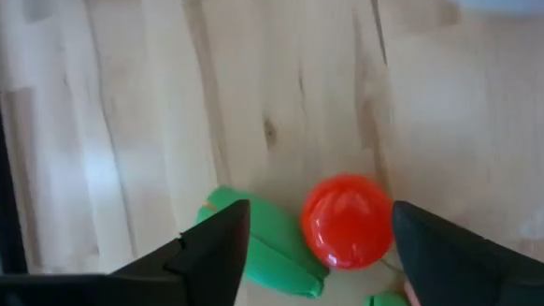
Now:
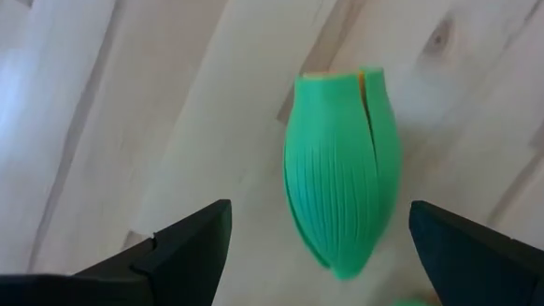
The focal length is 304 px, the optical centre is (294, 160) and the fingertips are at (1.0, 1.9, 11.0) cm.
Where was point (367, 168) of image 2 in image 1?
[261, 239]
